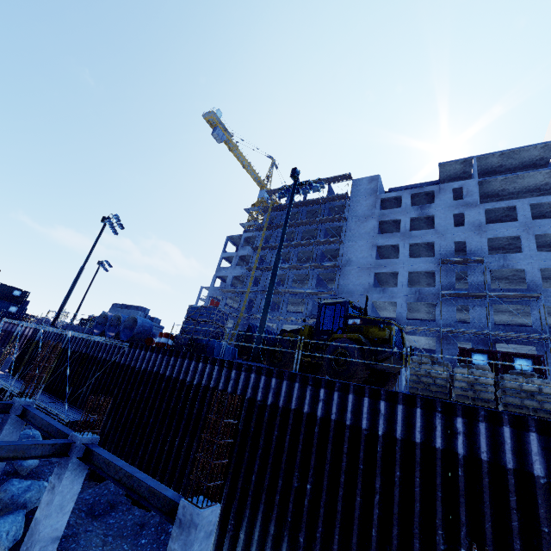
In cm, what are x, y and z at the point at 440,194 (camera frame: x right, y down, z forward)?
(2169, -1071, 3625)

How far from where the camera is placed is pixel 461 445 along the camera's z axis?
732 centimetres

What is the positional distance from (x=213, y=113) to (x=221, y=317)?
55.1 meters

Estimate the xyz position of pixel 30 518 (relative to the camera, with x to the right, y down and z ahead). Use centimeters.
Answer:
(-872, 866, 981)

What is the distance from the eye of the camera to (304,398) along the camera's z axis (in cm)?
994

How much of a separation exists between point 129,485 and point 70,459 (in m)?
2.49

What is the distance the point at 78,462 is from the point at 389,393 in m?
9.54

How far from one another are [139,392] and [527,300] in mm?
34385

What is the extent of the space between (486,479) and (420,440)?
5.04ft

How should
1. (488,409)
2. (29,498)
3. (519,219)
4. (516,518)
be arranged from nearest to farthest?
(516,518), (488,409), (29,498), (519,219)

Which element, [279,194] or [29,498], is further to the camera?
[279,194]

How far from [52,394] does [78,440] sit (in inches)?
522

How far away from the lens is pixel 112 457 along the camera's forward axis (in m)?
7.57

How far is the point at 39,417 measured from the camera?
32.1ft

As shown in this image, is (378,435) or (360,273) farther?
(360,273)

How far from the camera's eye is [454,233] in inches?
1308

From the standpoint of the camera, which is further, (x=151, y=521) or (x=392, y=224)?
(x=392, y=224)

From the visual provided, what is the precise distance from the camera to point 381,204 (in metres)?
42.3

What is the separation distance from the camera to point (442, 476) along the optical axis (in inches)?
286

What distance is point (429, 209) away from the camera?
36.1 metres

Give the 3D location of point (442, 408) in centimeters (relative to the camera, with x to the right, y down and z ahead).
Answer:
(476, 380, 787)

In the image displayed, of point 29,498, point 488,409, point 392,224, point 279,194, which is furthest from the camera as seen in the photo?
point 392,224

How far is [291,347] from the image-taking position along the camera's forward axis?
47.7 feet
